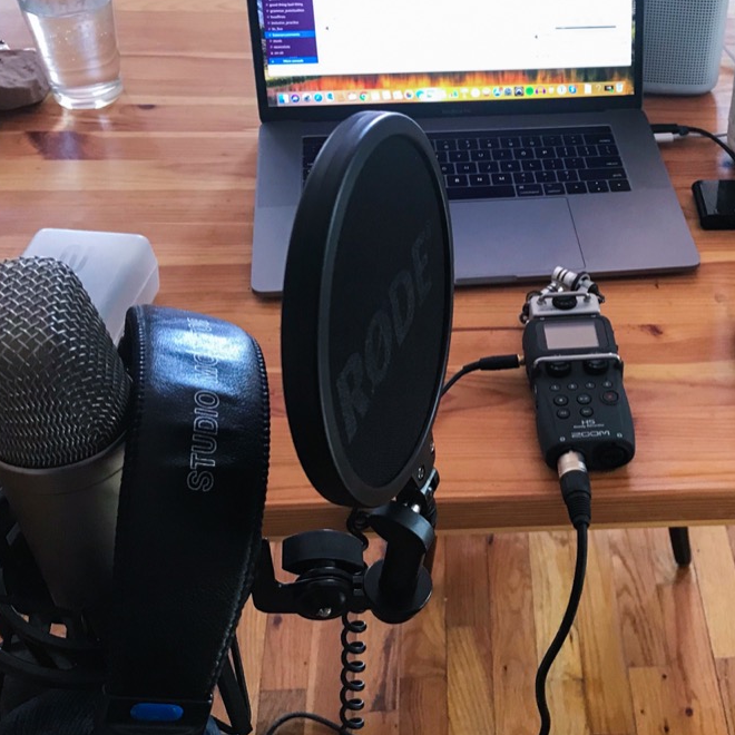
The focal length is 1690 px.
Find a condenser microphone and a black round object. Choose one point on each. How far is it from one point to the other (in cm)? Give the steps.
Condenser microphone: pixel (51, 420), depth: about 62.9 cm
Black round object: pixel (368, 307), depth: about 63.0 cm
Gap in the image plane: about 12.5 cm
Depth gap = 63.0 - 62.9 = 0.1 cm
Straight-line distance = sqrt(gap in the image plane^2 + depth gap^2) = sqrt(12.5^2 + 0.1^2) = 12.5 cm
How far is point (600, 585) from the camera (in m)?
1.555
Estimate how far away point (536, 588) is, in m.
1.545
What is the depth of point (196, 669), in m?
0.634
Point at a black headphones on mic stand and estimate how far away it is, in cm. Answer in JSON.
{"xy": [159, 607], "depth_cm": 62.5}
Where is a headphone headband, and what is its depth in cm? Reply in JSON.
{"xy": [182, 519], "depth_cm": 62.4}
